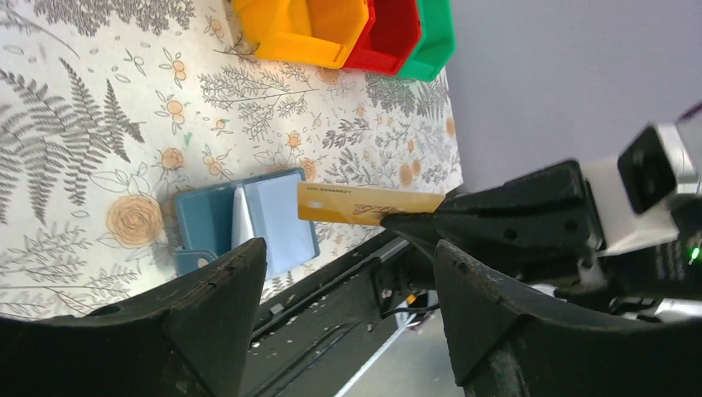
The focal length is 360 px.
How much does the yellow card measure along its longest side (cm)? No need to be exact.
9

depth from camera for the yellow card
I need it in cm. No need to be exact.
22

